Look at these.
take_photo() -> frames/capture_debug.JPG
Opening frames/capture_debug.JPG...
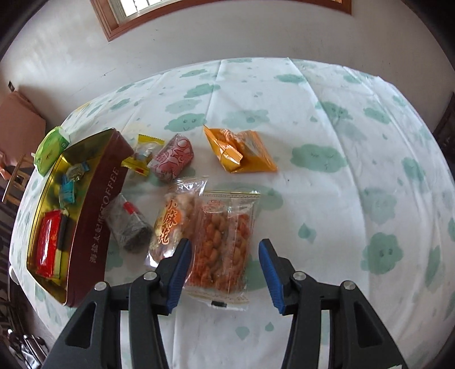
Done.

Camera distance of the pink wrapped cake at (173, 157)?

0.18 m.

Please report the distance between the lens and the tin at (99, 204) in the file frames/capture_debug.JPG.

0.17 m.

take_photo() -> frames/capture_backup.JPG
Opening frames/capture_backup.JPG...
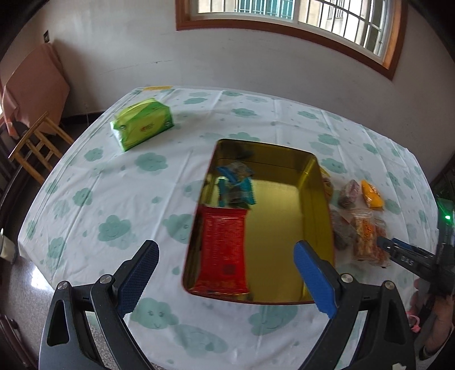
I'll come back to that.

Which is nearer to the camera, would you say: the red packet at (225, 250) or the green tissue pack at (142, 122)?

The red packet.

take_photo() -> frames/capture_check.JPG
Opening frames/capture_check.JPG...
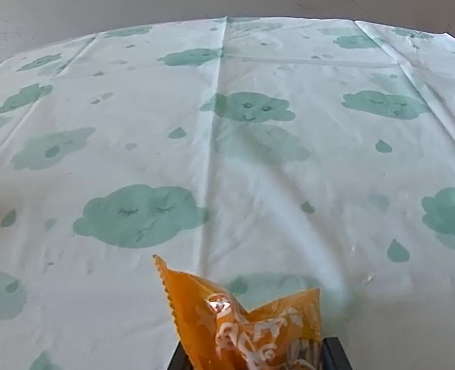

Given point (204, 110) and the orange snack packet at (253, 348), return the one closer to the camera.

The orange snack packet at (253, 348).

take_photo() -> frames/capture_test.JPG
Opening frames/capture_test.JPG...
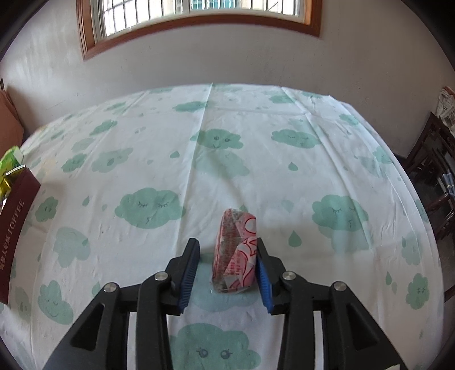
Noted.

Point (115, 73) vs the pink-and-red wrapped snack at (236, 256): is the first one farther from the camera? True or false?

True.

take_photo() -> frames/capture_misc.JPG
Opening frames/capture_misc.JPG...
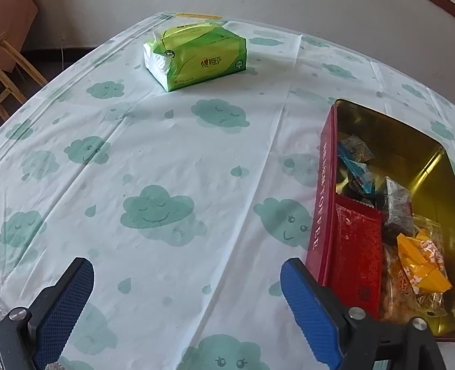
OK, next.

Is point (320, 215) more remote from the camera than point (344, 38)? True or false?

False.

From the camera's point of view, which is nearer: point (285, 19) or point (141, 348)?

Point (141, 348).

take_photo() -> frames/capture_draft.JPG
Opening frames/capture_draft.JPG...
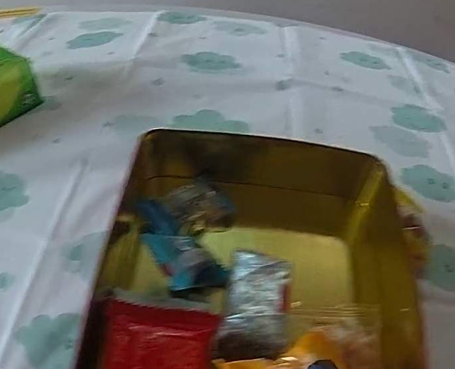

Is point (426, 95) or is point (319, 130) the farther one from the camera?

Point (426, 95).

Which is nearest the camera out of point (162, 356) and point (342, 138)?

Point (162, 356).

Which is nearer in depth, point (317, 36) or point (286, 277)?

Point (286, 277).

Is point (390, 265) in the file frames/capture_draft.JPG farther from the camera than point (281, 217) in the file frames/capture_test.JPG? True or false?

True.

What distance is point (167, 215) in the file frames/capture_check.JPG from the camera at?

0.18 m.

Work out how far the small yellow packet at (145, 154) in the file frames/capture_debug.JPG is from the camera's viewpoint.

0.20 m.

